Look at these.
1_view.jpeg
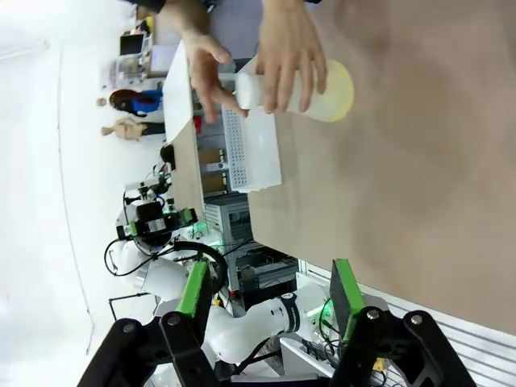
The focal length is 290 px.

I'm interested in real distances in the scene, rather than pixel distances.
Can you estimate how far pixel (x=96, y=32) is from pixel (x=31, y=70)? 1.09 metres
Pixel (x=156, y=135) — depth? 3.85 metres
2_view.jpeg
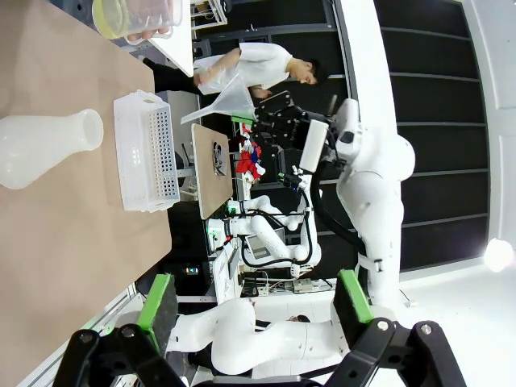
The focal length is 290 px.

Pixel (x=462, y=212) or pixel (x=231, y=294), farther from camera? pixel (x=462, y=212)
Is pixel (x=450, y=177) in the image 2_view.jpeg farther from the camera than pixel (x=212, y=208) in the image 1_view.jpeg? yep
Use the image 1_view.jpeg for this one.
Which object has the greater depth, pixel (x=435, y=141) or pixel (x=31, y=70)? pixel (x=31, y=70)
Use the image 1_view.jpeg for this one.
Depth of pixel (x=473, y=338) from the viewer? 0.43 metres
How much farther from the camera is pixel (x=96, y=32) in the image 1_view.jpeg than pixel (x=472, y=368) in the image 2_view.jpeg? 1.20 metres
